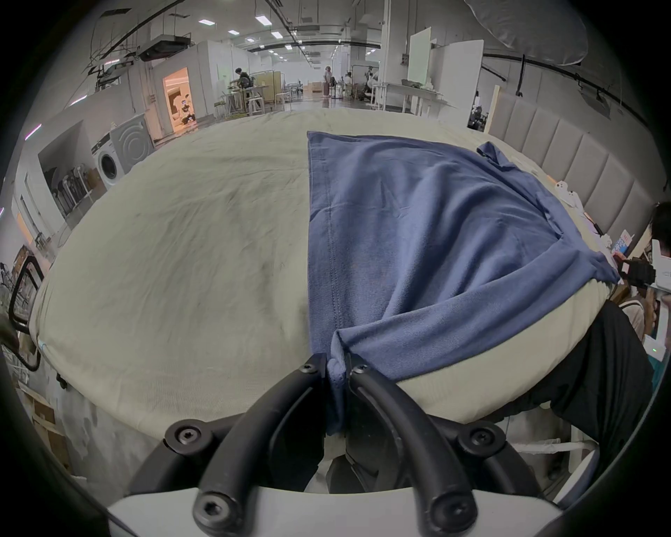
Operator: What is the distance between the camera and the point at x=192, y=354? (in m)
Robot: roughly 0.102 metres
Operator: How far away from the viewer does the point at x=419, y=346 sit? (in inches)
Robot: roughly 4.3 inches
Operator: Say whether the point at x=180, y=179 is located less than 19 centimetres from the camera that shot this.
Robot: no
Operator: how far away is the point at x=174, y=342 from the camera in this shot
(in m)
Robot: roughly 0.105 metres
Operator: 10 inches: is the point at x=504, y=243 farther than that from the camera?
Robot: no
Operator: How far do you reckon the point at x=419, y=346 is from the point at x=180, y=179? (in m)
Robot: roughly 0.430 metres
